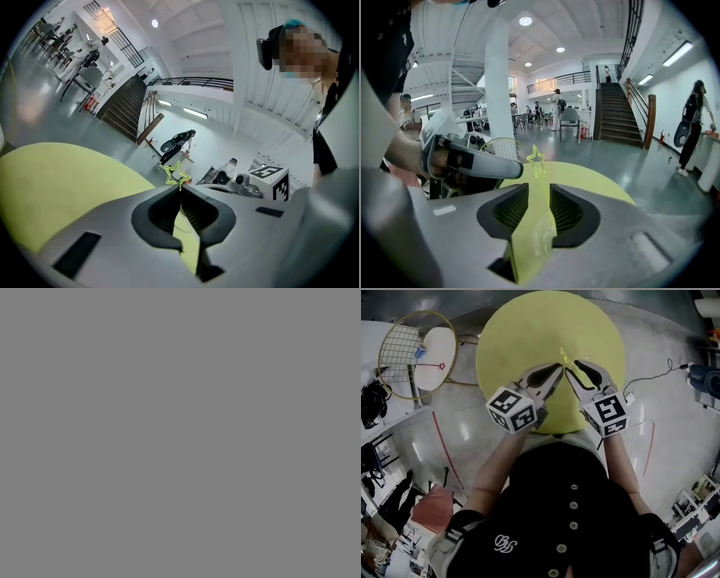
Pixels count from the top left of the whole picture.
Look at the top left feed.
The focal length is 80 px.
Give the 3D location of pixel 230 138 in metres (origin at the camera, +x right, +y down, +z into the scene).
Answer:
(1.730, -0.165, 2.623)

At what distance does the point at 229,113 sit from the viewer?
7.466ft

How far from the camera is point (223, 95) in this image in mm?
1883

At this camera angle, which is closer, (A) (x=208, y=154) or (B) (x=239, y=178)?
(B) (x=239, y=178)

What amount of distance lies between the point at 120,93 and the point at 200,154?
2.924 metres

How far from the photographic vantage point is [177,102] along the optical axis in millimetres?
3967

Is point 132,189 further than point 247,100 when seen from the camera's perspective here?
No

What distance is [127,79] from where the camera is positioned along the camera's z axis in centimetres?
151.2

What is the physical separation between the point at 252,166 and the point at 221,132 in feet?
8.361

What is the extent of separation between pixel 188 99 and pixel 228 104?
69.92 inches

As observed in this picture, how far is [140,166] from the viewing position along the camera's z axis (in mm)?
2647

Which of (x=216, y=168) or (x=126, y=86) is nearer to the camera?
(x=126, y=86)

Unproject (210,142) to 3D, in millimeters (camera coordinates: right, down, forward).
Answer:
(1099, -13, 2867)

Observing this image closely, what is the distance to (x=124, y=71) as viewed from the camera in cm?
259.9

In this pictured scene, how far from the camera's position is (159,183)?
7.810 feet

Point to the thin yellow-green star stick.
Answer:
[176,172]

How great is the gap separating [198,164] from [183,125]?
1.893m

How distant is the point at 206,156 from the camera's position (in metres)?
2.740
